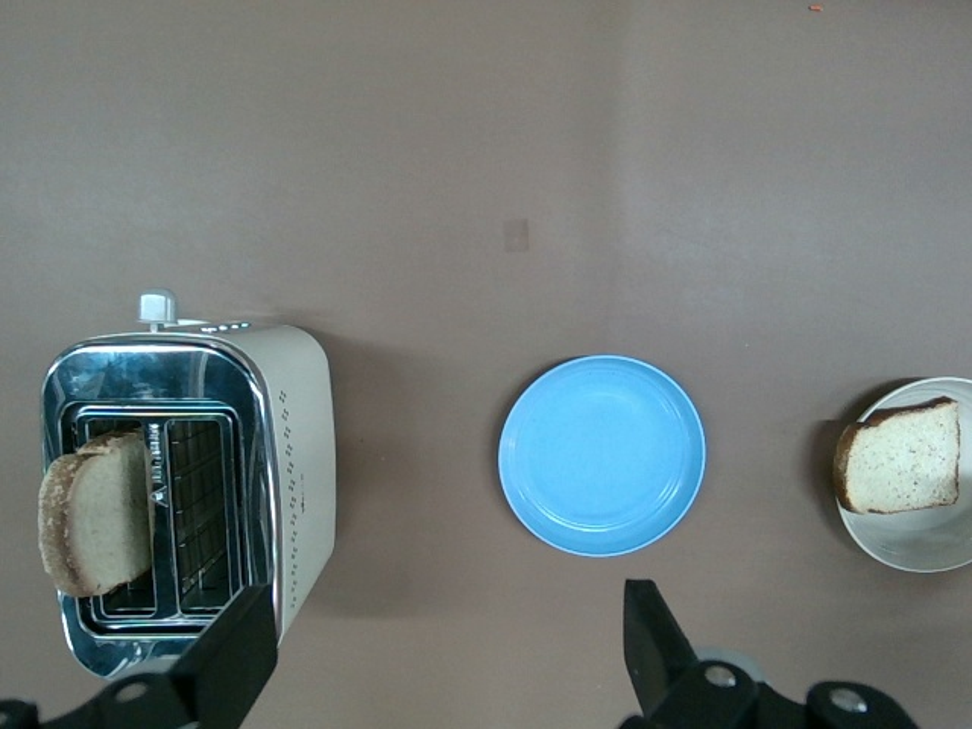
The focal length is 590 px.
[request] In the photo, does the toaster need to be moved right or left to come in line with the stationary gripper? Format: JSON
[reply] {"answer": "right"}
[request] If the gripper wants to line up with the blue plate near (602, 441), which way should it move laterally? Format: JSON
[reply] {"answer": "right"}
